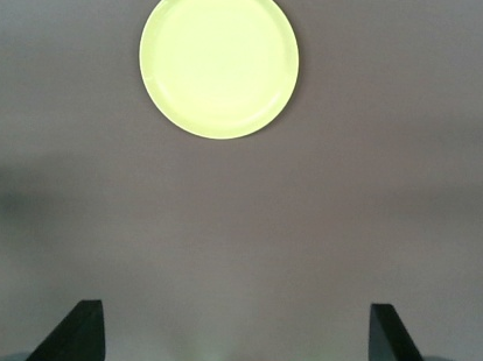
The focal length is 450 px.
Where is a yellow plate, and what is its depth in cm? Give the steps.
Position in the image: (217, 52)
Edge pixels: (140, 58), (298, 58)
Size in the image = 298 - 140 = 158 px
Real size ≈ 18.4 cm
Distance from the camera = focal length * real size / size in the image = 450 * 18.4 / 158 = 52.4 cm
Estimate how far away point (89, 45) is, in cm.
54.1
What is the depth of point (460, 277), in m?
0.611
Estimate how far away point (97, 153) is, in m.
0.580
